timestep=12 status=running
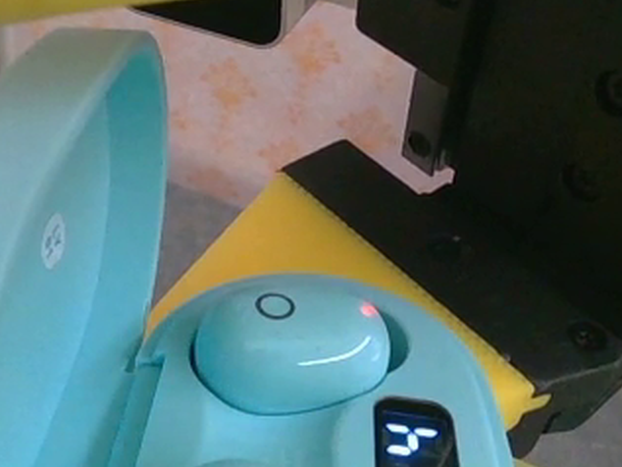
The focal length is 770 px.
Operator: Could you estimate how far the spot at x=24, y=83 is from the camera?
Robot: 6.3 cm.
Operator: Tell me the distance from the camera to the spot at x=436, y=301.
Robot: 11.7 cm.
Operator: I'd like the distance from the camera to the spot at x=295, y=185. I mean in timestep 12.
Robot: 13.3 cm.
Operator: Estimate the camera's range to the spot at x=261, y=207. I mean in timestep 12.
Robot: 12.8 cm.
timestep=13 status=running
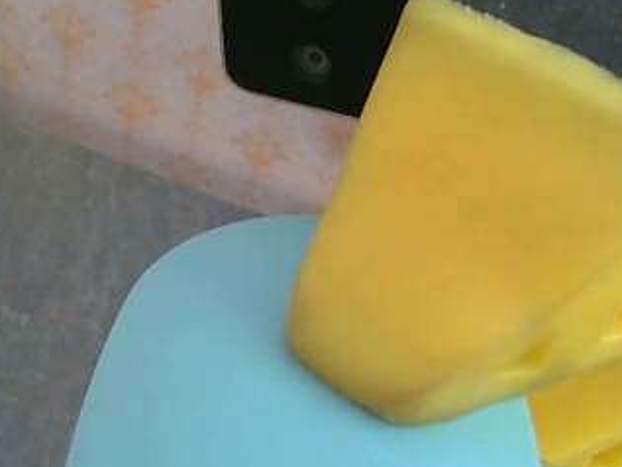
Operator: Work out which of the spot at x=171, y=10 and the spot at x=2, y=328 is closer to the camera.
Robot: The spot at x=2, y=328.
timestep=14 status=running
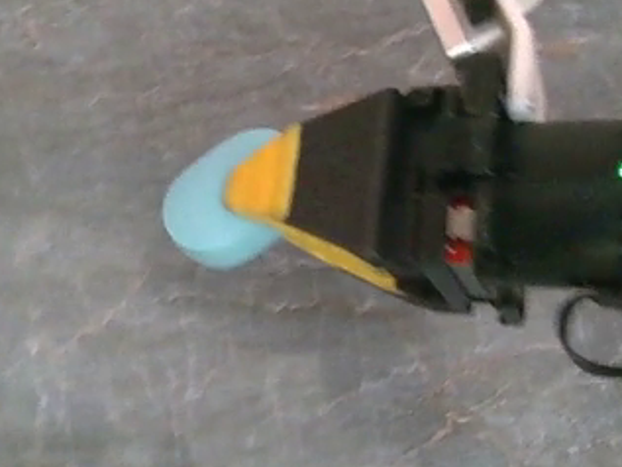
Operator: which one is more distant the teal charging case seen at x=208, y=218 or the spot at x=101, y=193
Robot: The spot at x=101, y=193.
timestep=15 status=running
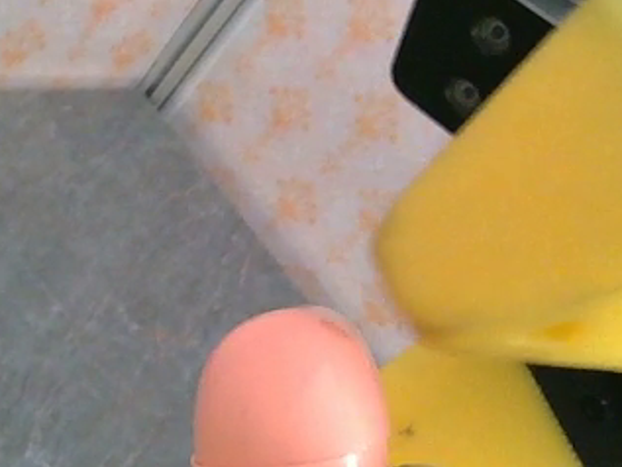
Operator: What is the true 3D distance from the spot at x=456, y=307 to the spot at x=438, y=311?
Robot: 0.2 cm.
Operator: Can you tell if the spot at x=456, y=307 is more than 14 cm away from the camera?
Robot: No.
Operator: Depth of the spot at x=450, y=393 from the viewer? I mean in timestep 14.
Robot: 37.2 cm.
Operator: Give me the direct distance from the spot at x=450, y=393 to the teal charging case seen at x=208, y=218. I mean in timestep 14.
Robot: 15.3 cm.
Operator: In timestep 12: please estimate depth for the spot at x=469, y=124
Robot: 12.8 cm.
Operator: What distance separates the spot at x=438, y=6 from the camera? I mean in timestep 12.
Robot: 11.8 cm.
